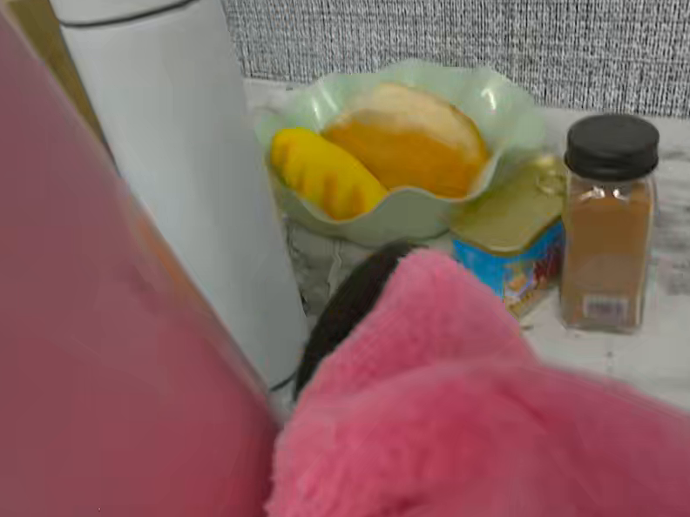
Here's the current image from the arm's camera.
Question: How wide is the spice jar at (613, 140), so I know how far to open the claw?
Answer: 4.2 cm.

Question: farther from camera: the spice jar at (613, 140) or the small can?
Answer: The small can.

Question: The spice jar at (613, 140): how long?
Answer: 11.2 cm.

